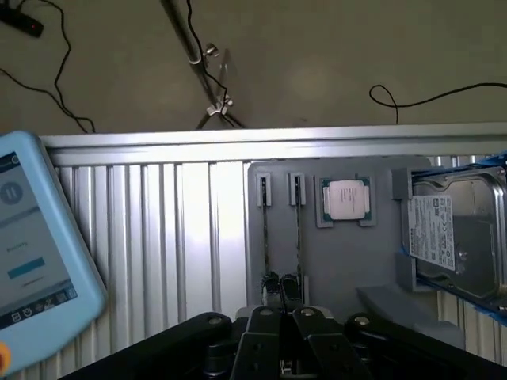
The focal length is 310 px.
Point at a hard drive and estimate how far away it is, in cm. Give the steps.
Location: (451, 238)
Edges: (457, 170), (457, 294)
Size in pixels = 294 - 170 = 124 px
Physical size ≈ 10.0 cm
Depth = focal length * physical size / size in pixels = 310 * 10.0 / 124 = 25.0 cm
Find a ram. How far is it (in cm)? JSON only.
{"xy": [299, 229], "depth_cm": 33.9}
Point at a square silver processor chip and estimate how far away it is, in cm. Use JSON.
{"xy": [346, 200], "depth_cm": 33.2}
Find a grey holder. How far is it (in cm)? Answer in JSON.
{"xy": [348, 262], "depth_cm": 34.3}
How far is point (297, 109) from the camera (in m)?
1.20
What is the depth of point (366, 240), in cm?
34.4
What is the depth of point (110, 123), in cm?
120.8
